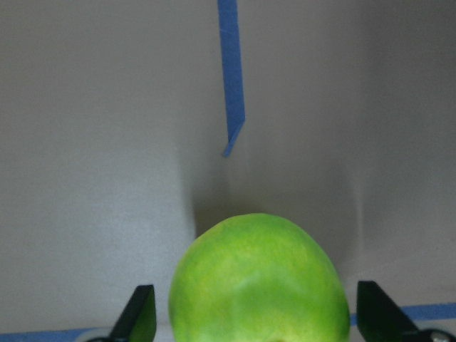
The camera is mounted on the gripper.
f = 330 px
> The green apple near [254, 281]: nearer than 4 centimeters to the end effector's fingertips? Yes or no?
yes
